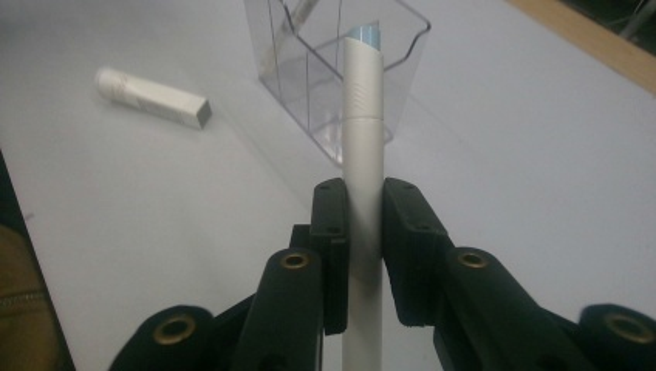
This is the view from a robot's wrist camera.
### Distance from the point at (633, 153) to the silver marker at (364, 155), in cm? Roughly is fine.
31

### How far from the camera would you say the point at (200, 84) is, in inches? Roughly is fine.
12

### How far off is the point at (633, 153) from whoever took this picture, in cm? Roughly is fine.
29

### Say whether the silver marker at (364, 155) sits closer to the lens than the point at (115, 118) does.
yes

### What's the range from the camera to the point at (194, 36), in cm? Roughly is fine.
33

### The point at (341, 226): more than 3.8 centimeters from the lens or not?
yes

